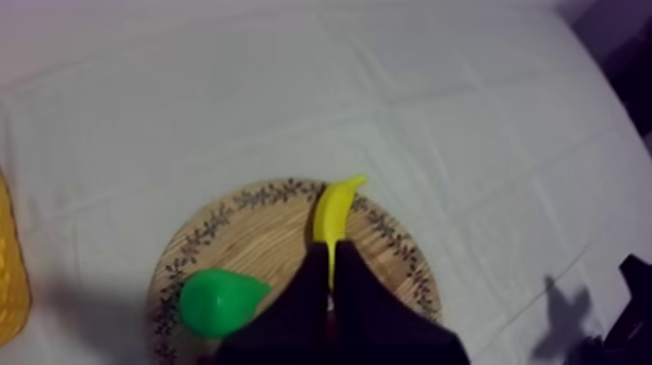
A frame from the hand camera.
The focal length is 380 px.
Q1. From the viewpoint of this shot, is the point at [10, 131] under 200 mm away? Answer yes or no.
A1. No.

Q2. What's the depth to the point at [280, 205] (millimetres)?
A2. 417

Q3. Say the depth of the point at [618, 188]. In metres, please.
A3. 0.633

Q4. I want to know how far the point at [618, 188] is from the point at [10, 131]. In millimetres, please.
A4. 1086

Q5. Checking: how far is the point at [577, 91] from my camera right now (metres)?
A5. 0.733

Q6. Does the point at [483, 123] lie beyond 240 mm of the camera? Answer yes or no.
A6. Yes.

